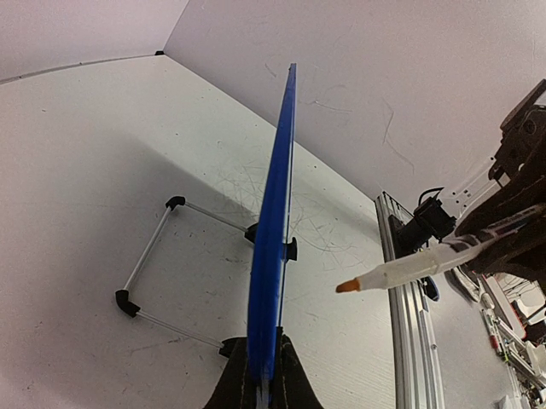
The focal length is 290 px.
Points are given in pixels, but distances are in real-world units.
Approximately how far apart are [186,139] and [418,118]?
1.887 feet

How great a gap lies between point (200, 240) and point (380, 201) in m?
0.60

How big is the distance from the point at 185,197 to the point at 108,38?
437 millimetres

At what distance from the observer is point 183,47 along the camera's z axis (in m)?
0.72

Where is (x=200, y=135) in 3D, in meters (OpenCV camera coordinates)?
(-0.115, -0.113, 0.491)

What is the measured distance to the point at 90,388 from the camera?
0.496 feet

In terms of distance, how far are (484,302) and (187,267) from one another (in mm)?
930

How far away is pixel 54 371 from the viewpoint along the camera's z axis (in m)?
0.14

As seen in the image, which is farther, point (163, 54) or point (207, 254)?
point (163, 54)

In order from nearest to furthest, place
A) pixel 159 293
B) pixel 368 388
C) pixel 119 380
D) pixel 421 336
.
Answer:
pixel 119 380, pixel 159 293, pixel 368 388, pixel 421 336

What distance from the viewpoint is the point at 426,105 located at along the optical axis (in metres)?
0.64

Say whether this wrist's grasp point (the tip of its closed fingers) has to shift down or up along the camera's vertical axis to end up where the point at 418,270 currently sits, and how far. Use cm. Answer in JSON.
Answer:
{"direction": "up", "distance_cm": 2.8}

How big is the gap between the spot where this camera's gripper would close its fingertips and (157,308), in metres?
0.17

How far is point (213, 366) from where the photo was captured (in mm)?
221

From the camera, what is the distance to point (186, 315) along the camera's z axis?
0.800 feet

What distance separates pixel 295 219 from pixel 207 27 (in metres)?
0.58

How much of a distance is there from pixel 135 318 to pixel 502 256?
0.25 m

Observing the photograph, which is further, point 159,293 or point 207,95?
point 207,95

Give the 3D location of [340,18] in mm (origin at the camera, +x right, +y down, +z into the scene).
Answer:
(184, -443, 600)

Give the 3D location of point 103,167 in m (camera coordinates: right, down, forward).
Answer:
(-0.195, -0.038, 0.312)

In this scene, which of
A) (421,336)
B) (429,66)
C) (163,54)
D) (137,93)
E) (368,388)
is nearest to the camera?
(368,388)

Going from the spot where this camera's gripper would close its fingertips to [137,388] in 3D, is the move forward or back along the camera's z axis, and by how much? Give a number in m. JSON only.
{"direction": "forward", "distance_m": 0.078}

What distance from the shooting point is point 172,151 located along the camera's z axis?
0.41 metres

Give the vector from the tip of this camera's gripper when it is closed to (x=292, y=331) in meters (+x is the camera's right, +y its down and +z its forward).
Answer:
(0.029, 0.093, 0.204)

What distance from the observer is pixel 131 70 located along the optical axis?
53.3cm

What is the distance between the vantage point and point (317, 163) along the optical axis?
2.332 ft
